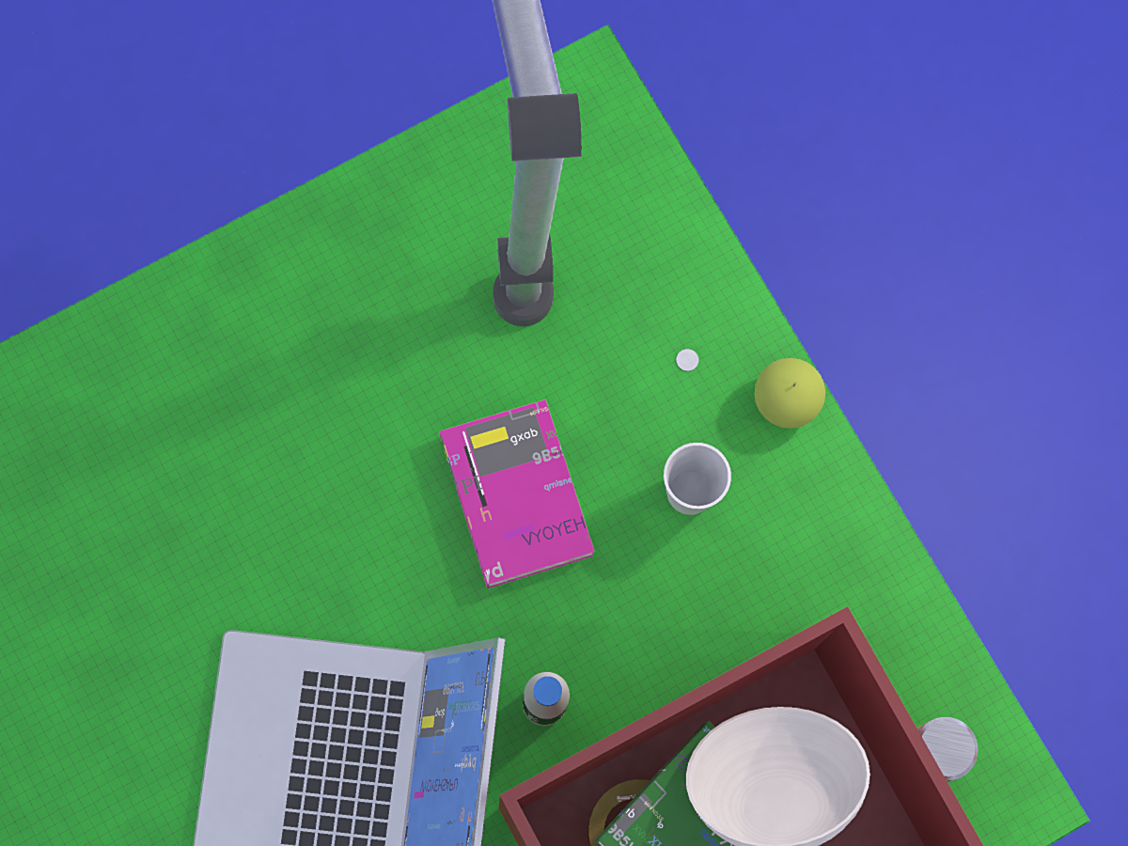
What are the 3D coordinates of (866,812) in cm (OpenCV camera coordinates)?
(32.8, 42.3, 256.4)

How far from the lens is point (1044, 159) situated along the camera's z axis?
3.729 m

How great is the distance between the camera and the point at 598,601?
2.608 meters

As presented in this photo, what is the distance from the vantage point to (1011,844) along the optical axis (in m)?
2.565

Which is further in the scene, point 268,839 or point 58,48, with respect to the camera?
point 58,48

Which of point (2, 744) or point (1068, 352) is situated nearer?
point (2, 744)

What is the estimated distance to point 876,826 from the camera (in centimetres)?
256.2

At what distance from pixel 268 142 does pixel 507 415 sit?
122.4cm

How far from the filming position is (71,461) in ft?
8.606

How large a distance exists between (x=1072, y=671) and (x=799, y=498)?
107.9cm

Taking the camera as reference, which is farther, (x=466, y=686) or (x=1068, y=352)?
(x=1068, y=352)

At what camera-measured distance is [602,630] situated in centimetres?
260.1

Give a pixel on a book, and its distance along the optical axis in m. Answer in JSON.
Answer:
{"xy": [516, 493], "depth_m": 2.600}

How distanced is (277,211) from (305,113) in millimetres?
1043

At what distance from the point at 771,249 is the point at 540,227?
1.475m

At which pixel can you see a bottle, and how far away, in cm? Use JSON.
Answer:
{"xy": [545, 698], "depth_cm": 244.7}

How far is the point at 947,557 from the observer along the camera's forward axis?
3.584 meters

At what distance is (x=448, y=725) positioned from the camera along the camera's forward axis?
247.1cm

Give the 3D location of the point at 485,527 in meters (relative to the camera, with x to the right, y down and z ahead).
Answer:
(-0.086, 0.115, 2.591)
